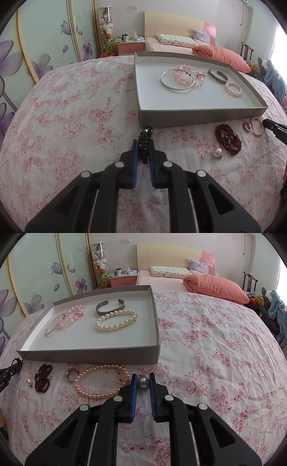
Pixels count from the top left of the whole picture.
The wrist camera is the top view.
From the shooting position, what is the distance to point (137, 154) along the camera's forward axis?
92 millimetres

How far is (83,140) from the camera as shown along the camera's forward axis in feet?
0.42

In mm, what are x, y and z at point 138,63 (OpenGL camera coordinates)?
(-10, 136, -257)

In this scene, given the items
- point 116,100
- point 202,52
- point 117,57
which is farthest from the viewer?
point 202,52

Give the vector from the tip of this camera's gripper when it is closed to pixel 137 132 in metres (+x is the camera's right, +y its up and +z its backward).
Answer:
(-0.006, 0.015, -0.009)

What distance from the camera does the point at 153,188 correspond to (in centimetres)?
9.7

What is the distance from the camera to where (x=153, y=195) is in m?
0.09

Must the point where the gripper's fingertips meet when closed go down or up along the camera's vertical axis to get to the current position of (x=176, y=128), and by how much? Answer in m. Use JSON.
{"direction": "up", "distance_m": 0.020}

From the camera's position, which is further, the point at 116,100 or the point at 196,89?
the point at 196,89

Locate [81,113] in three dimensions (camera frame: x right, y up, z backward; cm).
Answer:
(-10.0, 0.5, -15.9)

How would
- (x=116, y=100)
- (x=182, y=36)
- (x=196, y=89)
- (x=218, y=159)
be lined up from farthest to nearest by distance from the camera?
(x=182, y=36) → (x=196, y=89) → (x=116, y=100) → (x=218, y=159)

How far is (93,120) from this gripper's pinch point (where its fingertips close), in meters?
0.08

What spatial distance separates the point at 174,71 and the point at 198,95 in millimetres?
80

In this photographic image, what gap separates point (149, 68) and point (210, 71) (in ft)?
0.58

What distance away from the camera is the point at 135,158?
0.08 m

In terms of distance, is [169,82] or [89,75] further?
[89,75]

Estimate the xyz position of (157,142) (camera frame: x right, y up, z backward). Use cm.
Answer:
(1.8, -3.2, -13.0)

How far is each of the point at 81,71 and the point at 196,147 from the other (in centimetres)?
31.9

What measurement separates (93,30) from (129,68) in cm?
191.0

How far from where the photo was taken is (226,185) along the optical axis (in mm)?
88

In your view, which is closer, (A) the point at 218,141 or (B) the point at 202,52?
(A) the point at 218,141

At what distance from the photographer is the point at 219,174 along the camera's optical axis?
99mm

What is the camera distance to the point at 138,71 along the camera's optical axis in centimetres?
23.7

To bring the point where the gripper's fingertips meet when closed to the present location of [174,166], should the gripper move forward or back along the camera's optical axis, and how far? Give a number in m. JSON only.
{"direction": "back", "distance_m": 0.060}

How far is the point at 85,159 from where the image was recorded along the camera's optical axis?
113 millimetres

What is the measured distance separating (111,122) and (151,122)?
0.06 meters

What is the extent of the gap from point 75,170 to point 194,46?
65.42 inches
